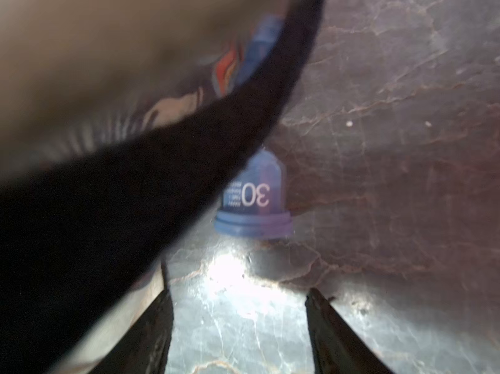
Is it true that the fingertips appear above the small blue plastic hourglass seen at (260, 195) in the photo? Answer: No.
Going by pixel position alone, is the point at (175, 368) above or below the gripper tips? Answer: In the picture, the point at (175, 368) is below the gripper tips.
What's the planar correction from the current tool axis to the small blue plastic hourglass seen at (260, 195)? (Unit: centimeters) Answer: You'd move 1.2 cm to the right and 3.5 cm up.
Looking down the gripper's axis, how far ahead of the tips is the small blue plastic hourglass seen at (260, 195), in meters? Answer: Estimated 0.033 m.
